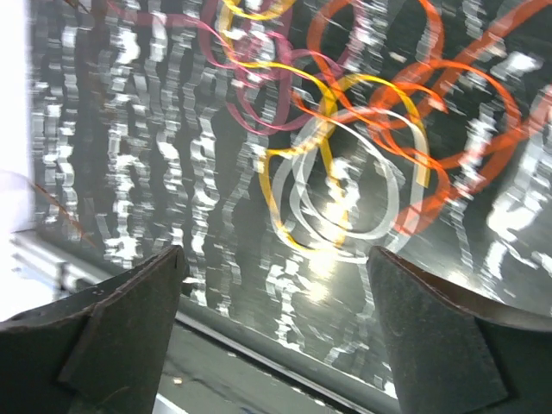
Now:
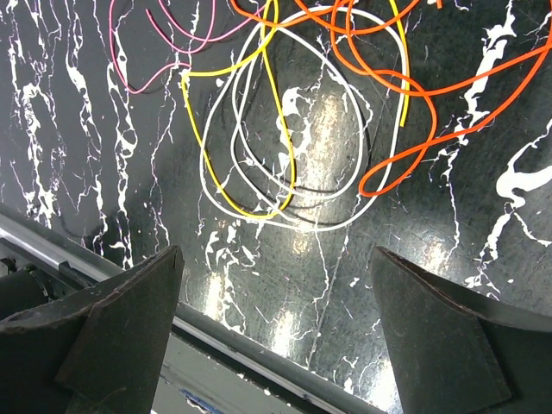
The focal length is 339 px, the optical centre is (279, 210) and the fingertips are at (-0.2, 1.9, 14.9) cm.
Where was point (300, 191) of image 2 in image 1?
[350, 233]
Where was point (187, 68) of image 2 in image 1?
[265, 146]
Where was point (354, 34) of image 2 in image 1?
[389, 126]
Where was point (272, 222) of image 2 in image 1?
[330, 256]
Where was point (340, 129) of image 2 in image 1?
[381, 189]
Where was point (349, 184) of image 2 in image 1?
[388, 226]
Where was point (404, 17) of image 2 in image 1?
[423, 118]
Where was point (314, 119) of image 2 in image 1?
[361, 182]
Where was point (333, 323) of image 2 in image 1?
[379, 337]
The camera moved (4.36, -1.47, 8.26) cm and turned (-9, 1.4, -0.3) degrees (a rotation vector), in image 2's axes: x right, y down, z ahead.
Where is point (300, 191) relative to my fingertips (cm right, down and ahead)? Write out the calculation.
Same point in image 1: (350, 233)
Lens distortion: small
Corrected for the turn = (350, 233) rotated by (9, -1.4, 0.3) degrees = (342, 180)
Parallax in x = 342 - 300 = 42 px
Pixels from centre = 342 - 279 = 63 px
Depth = (focal length · move right - pixels from centre · move ahead) / parallax = (339 · 4.36 - 63 · 8.26) / 42 = (1478.04 - 520.38) / 42 = 957.66 / 42 = 22.8 cm
Right of the camera = (x - centre x) · depth / focal length = (300 - 279) · 22.8 / 339 = 1.4 cm
Down from the camera = (y - centre y) · depth / focal length = (191 - 210) · 22.8 / 339 = -1.3 cm
From the fingertips = (right, down, depth) - fingertips = (1.4, -1.3, 22.8) - (-0.2, 1.9, 14.9) = (1.6, -3.2, 7.9) cm
Between the fingers? no
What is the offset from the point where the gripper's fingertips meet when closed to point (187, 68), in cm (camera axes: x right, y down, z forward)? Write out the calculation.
Same point in image 1: (265, 146)
Lens distortion: small
Corrected for the turn = (265, 146) rotated by (9, -1.4, 0.3) degrees = (256, 88)
Parallax in x = 256 - 187 = 69 px
Pixels from centre = 256 - 279 = -23 px
Depth = (focal length · move right - pixels from centre · move ahead) / parallax = (339 · 4.36 - (-23) · 8.26) / 69 = (1478.04 - (-189.98)) / 69 = 1668.02 / 69 = 24.2 cm
Right of the camera ≈ -6.6 cm
Down from the camera ≈ -10.3 cm
From the fingertips = (right, down, depth) - fingertips = (-6.6, -10.3, 24.2) - (-0.2, 1.9, 14.9) = (-6.4, -12.2, 9.3) cm
Between the fingers? no
